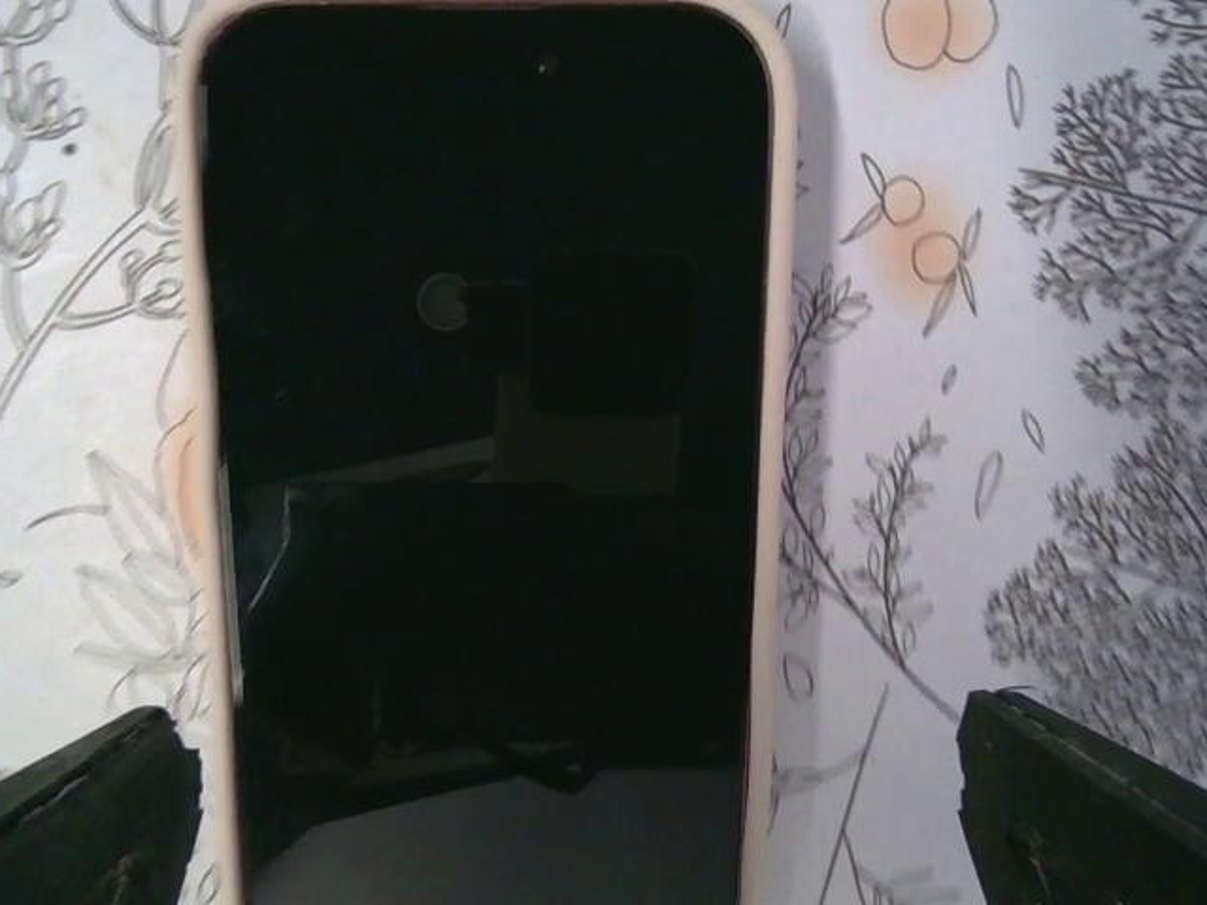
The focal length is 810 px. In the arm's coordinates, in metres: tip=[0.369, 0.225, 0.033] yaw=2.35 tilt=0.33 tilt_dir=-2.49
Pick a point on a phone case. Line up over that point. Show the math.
Phone case: at (187, 74)
Where the gripper would land: (577, 683)
Offset right in the picture: about -0.048 m
Offset up in the picture: about 0.081 m
Picture right, in the arm's axes = (cos(yaw), sin(yaw)) = (cos(2.35), sin(2.35)) = (-0.703, 0.711)
Picture up, in the arm's axes = (-sin(yaw), cos(yaw)) = (-0.711, -0.703)
Move = offset right * picture right + offset up * picture up = -0.048 * (-0.703, 0.711) + 0.081 * (-0.711, -0.703) = (-0.024, -0.091) m
Goal = tip + move = (0.369, 0.225) + (-0.024, -0.091) = (0.345, 0.134) m
Length of the move = sqrt((-0.024)^2 + (-0.091)^2) = 0.094 m
Lined up to begin with (within 0.02 m)? 0.094 >= 0.02, so no
